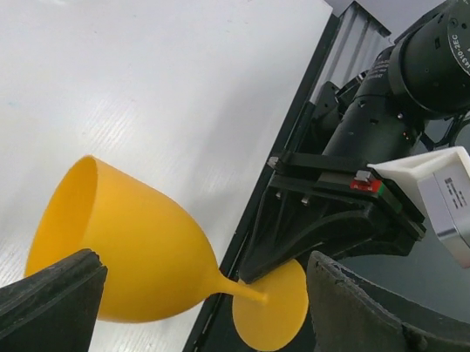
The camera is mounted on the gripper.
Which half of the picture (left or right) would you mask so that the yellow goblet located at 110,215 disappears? Left.
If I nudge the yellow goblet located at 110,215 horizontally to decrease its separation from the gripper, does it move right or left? Right.
